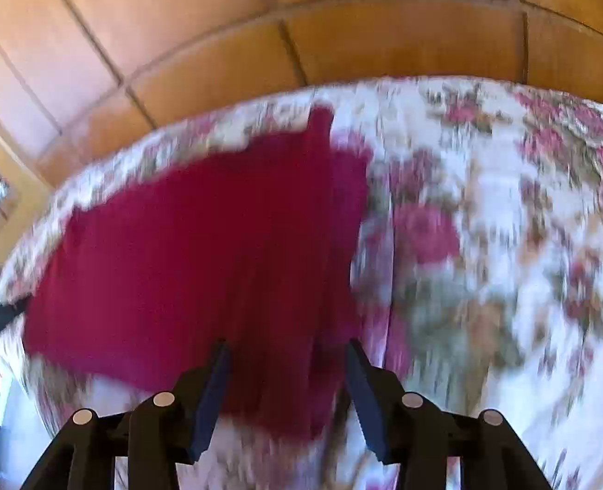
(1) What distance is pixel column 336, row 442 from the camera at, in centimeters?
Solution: 12.5
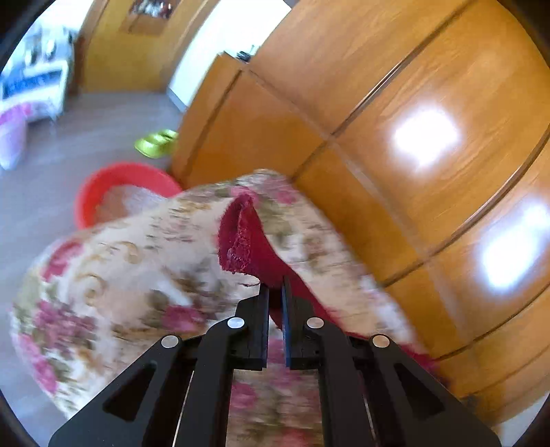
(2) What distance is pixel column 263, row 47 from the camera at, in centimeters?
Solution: 48.6
